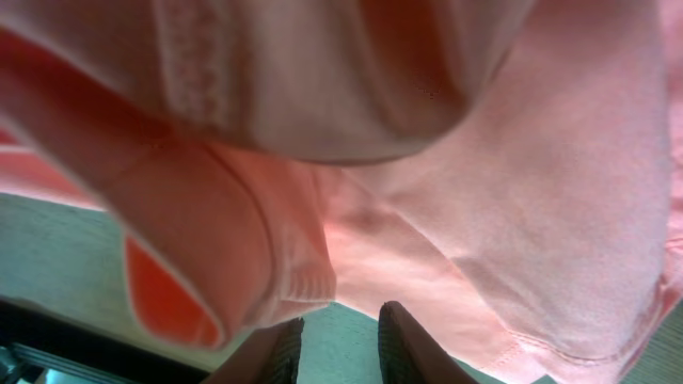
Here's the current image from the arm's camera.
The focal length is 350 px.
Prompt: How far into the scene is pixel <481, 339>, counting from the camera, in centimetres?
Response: 12.0 cm or so.

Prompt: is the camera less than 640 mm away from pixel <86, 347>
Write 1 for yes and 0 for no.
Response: 1

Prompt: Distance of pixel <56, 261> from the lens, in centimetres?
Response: Close to 18.0 cm.

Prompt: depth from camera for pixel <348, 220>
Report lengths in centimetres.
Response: About 10.3 cm.

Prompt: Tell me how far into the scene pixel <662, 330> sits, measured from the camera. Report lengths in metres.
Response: I'd estimate 0.118 m.

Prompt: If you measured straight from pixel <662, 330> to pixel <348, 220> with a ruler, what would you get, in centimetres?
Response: ~11.6 cm

